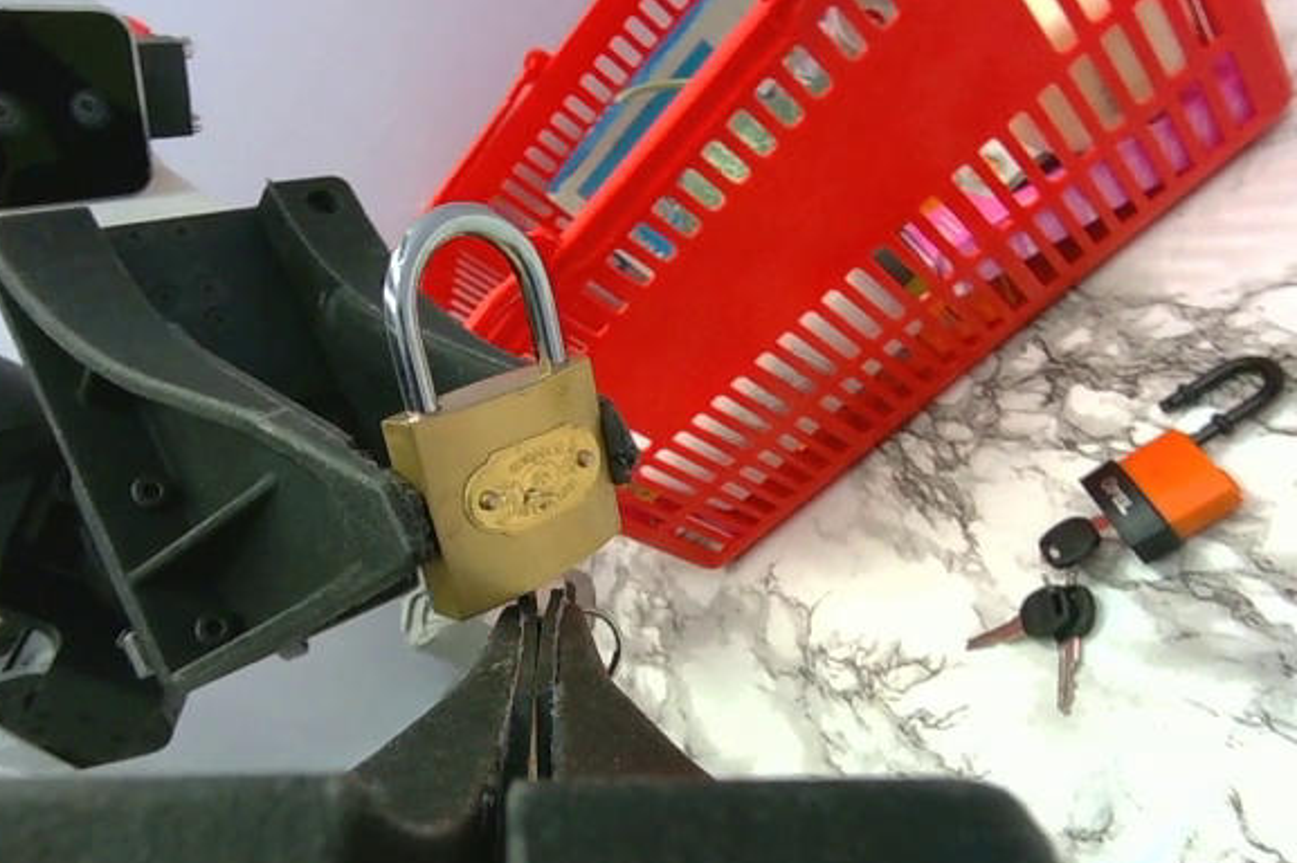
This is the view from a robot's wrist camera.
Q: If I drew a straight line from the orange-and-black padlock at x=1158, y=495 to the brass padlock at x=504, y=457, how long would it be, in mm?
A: The distance is about 320 mm.
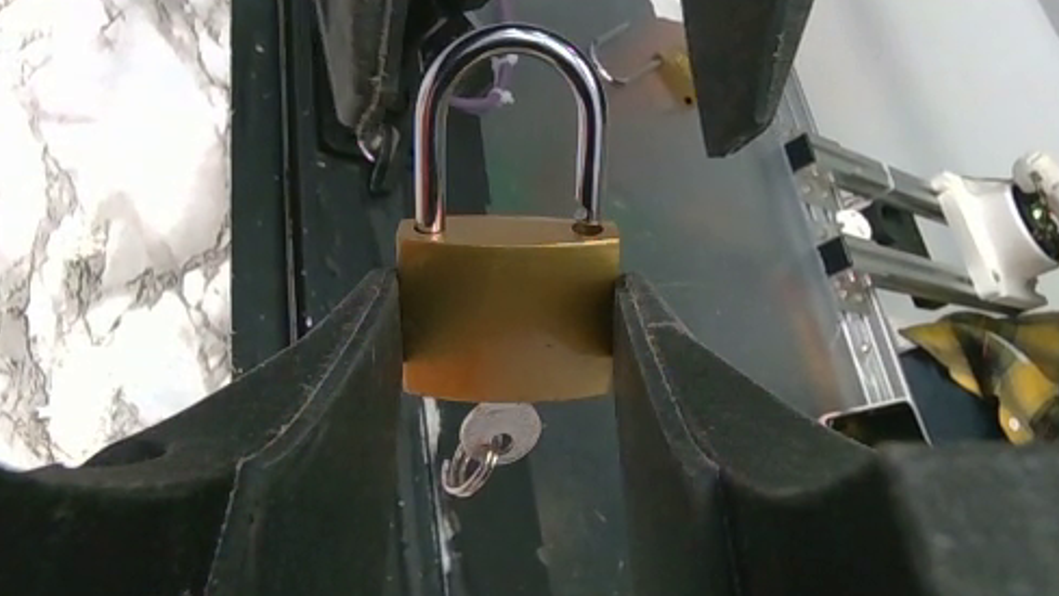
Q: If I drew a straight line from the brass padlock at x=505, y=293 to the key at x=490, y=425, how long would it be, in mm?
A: The distance is about 30 mm.
